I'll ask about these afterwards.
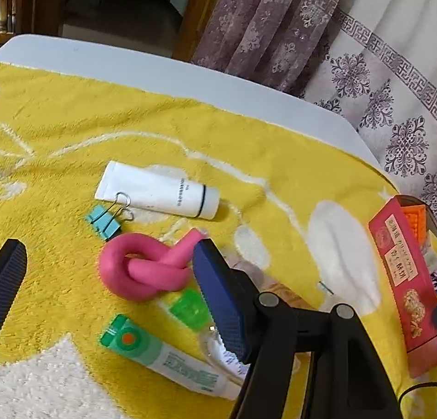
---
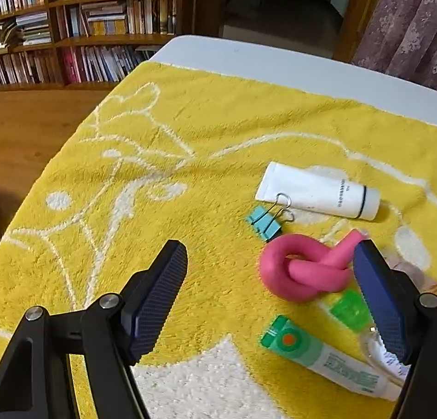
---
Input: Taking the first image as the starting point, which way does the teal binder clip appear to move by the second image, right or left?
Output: right
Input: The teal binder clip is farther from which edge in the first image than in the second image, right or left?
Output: right
